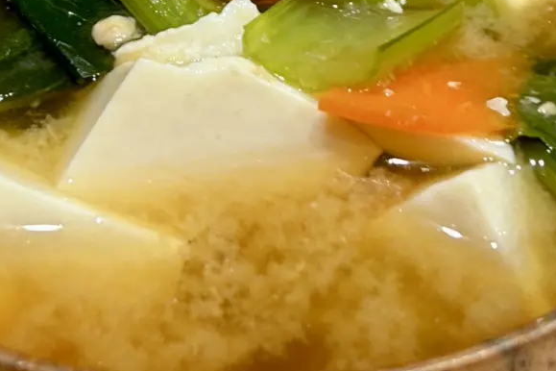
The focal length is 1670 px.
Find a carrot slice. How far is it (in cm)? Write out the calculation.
Location: (433, 97)
Edge pixels: (320, 107), (514, 90)
Apparent span = sqrt((514 - 320)^2 + (107 - 90)^2) = 195 px
Real span: about 2.0 cm
Depth = focal length * real span / apparent span = 1670 * 2.0 / 195 = 17.1 cm
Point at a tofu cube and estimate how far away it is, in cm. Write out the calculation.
Location: (204, 132)
Edge pixels: (72, 136), (372, 141)
Apparent span = sqrt((372 - 72)^2 + (141 - 136)^2) = 300 px
Real span: about 3.0 cm
Depth = focal length * real span / apparent span = 1670 * 3.0 / 300 = 16.7 cm
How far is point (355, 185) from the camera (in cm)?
16.6
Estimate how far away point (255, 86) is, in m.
0.164
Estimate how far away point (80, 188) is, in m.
0.164
